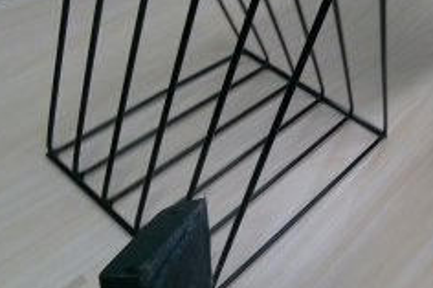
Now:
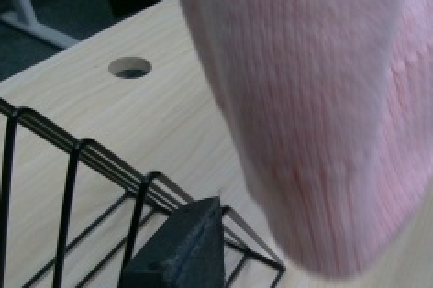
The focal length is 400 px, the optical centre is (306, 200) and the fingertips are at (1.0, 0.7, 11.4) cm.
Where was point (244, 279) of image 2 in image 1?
[342, 137]
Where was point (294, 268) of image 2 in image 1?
[396, 136]
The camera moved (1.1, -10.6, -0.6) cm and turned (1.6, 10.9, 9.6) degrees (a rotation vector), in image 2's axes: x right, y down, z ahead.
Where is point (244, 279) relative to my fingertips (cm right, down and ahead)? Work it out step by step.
Same point in image 1: (342, 137)
Lens distortion: small
Corrected for the turn = (342, 137) rotated by (-1.6, -10.9, -9.6) degrees = (256, 149)
Parallax in y = 149 − 279 = -130 px
Pixels from centre = 149 − 200 = -51 px
Depth = (focal length × move down − pixels from centre × move ahead) ÷ parallax = (400 × (-10.6) − (-51) × (-0.6)) ÷ (-130) = (-4240 − 30.6) ÷ (-130) = -4270.6 ÷ (-130) = 32.9 cm
Right of the camera = (x − centre x) × depth ÷ focal length = (244 − 306) × 32.9 ÷ 400 = -5.1 cm
Down from the camera = (y − centre y) × depth ÷ focal length = (279 − 200) × 32.9 ÷ 400 = 6.5 cm
From the fingertips = (right, down, depth) − fingertips = (-5.1, 6.5, 32.9) − (1.0, 0.7, 11.4) = (-6.1, 5.8, 21.5) cm
Between the fingers? no
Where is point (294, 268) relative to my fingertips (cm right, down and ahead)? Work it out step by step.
Same point in image 1: (396, 136)
Lens distortion: small
Corrected for the turn = (396, 136) rotated by (-1.6, -10.9, -9.6) degrees = (308, 141)
Parallax in y = 141 − 268 = -127 px
Pixels from centre = 141 − 200 = -59 px
Depth = (focal length × move down − pixels from centre × move ahead) ÷ parallax = (400 × (-10.6) − (-59) × (-0.6)) ÷ (-127) = (-4240 − 35.4) ÷ (-127) = -4275.4 ÷ (-127) = 33.7 cm
Right of the camera = (x − centre x) × depth ÷ focal length = (294 − 306) × 33.7 ÷ 400 = -1.0 cm
Down from the camera = (y − centre y) × depth ÷ focal length = (268 − 200) × 33.7 ÷ 400 = 5.7 cm
From the fingertips = (right, down, depth) − fingertips = (-1.0, 5.7, 33.7) − (1.0, 0.7, 11.4) = (-2.0, 5.0, 22.3) cm
Between the fingers? no
